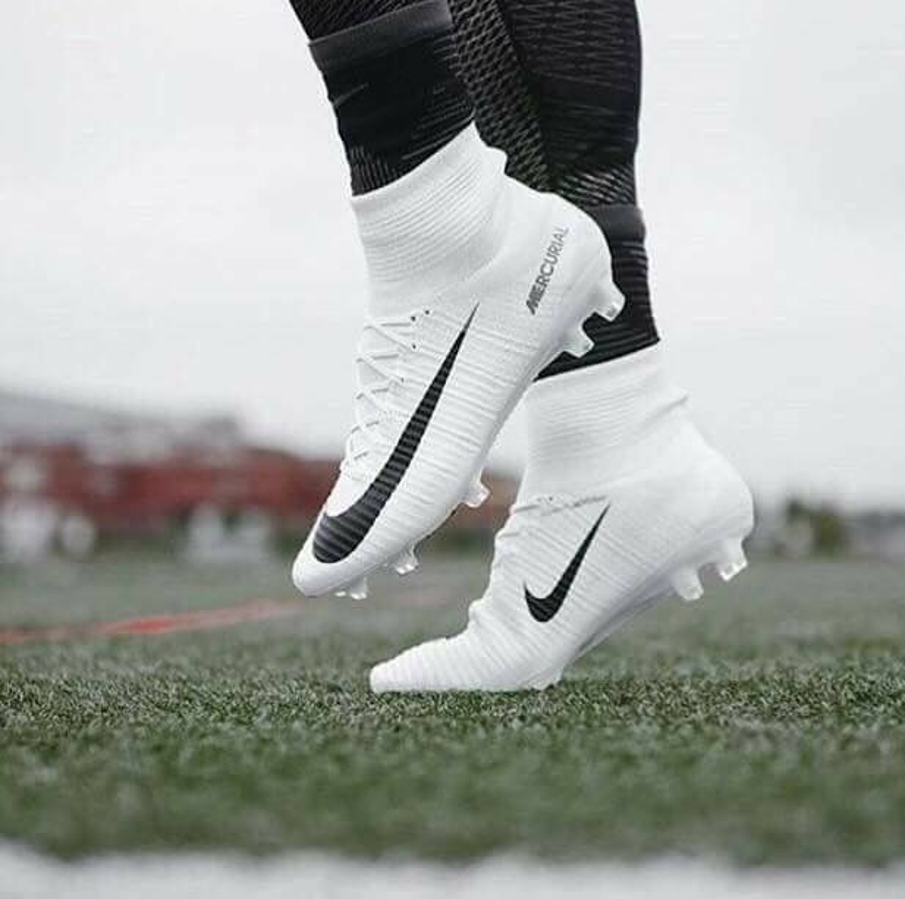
Need to know how long the black nike swoosh located at (387, 477) is before moving on. [metres] -> 0.19m
Find the true width of the soccer cleat located at (448, 348). [metres] -> 0.11m
Distance of the white laces located at (374, 384) relative to the black nike swoosh located at (387, 477), in metres? -> 0.06m
Measure longest side of the soccer cleat located at (448, 348). [metres] -> 0.29m
Along its longest axis, how long is the white laces located at (374, 384), in metres? -> 0.10m
From this vantage point, how far off is the white laces located at (374, 384), in metres? -> 1.63m
